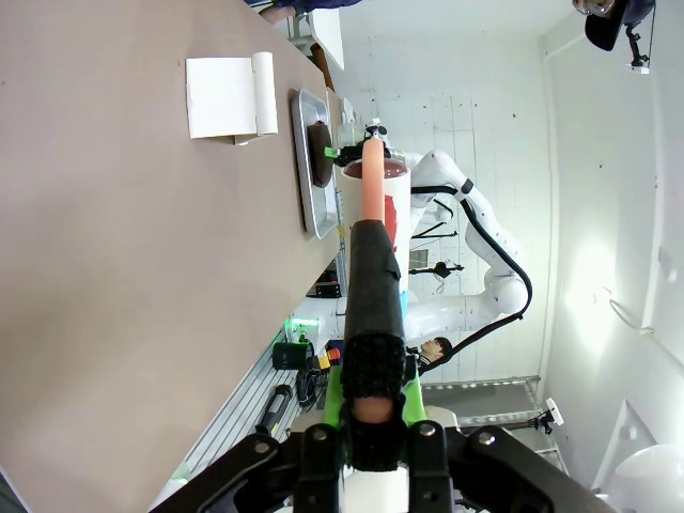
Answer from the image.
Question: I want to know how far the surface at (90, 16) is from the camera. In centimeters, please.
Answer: That's 22.2 cm.

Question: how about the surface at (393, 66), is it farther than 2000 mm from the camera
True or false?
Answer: True.

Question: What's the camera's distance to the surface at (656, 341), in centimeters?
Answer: About 182.1 cm from the camera.

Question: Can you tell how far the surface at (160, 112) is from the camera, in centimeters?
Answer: It's roughly 35.0 cm from the lens.

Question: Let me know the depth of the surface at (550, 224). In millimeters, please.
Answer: 3631 mm or so.

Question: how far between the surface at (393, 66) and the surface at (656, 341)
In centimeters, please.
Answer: Straight line: 338.3 cm.

